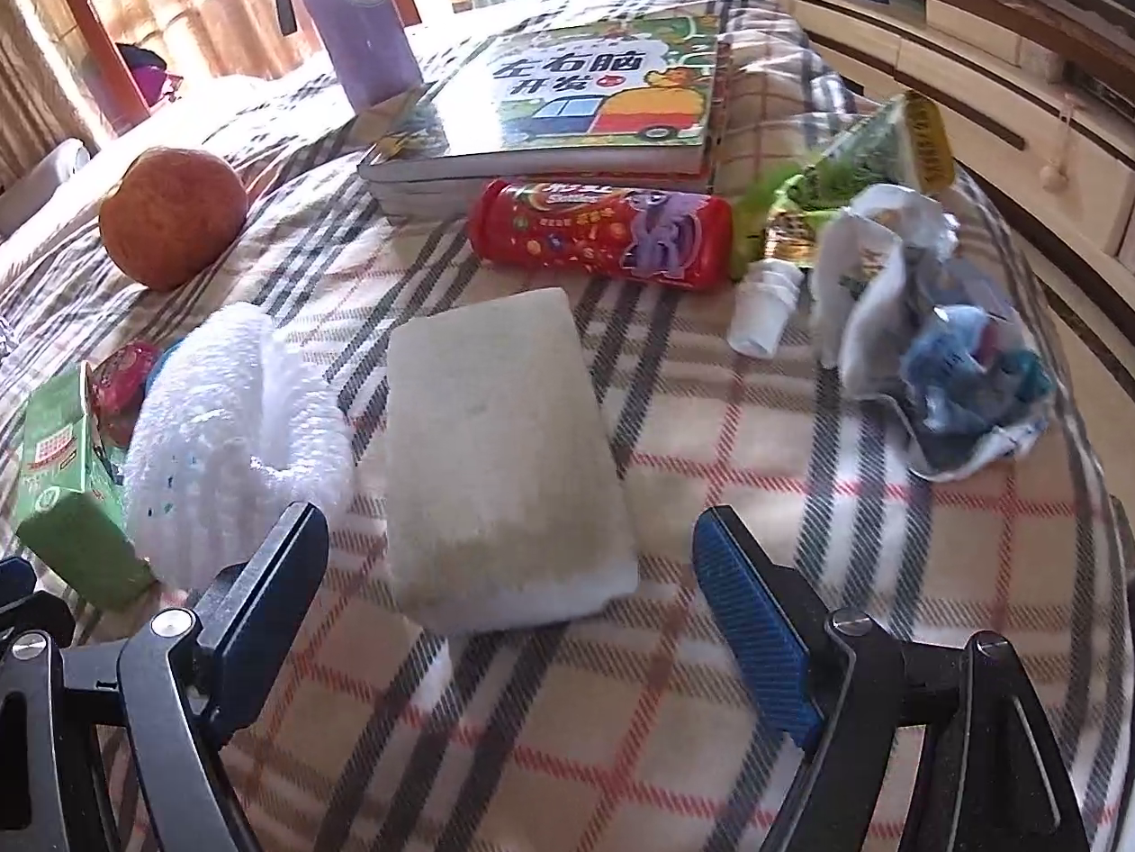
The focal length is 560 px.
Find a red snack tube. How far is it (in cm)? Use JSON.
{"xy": [598, 234], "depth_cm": 17.3}
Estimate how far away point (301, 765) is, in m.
0.100
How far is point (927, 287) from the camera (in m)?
0.096
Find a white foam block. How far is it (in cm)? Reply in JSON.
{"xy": [495, 446], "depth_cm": 11.5}
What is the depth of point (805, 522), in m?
0.109
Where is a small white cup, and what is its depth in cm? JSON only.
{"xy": [765, 305], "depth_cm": 14.5}
